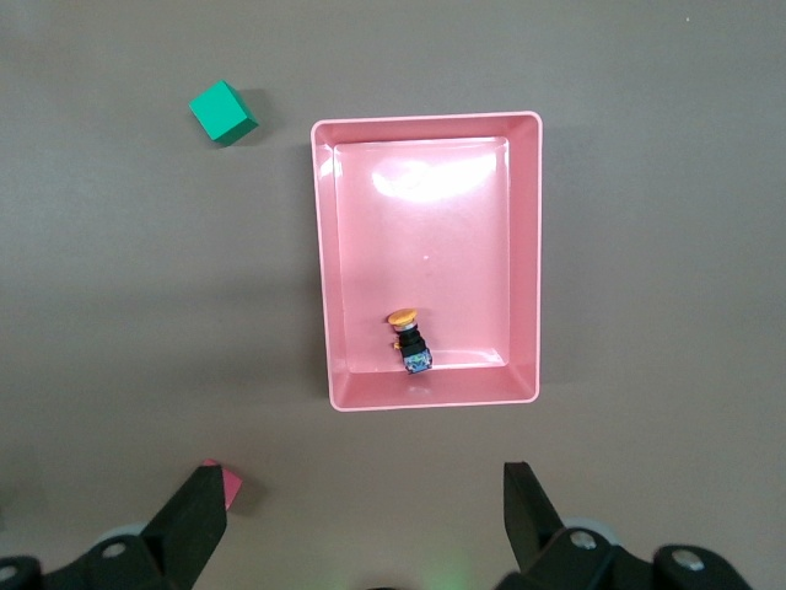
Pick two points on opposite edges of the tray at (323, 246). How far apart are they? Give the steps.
Physical span ≈ 24.8 cm
Edges: (321, 266), (541, 257)
Apparent span = √((541 − 321)² + (266 − 257)²) = 220 px
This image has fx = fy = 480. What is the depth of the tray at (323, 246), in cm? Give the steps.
Depth = focal length × physical span / apparent span = 480 × 24.8 / 220 = 54.1 cm
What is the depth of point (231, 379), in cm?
64.9
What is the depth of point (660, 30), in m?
0.57
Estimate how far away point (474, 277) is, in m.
0.62
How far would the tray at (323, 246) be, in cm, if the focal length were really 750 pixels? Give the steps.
Depth = focal length × physical span / apparent span = 750 × 24.8 / 220 = 84.5 cm
